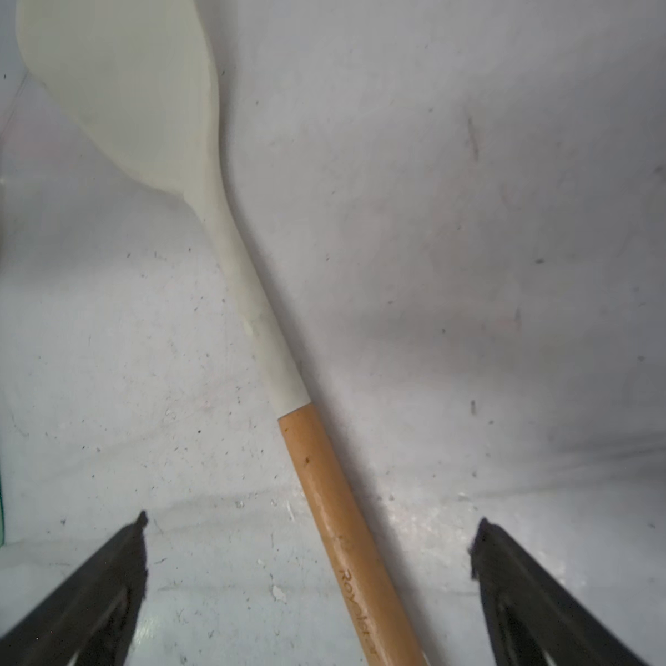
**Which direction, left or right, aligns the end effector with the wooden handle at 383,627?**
Right

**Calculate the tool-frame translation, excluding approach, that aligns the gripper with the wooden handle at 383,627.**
Right by 2.6 centimetres and down by 6.5 centimetres

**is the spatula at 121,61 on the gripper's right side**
No

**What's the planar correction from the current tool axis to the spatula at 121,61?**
Left by 9.7 centimetres and up by 11.8 centimetres

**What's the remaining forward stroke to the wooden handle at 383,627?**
1.6 centimetres

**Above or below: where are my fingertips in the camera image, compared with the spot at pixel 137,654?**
Above

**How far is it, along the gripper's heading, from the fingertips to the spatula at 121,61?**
15.9 centimetres

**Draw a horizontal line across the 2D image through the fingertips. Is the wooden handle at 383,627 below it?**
Yes

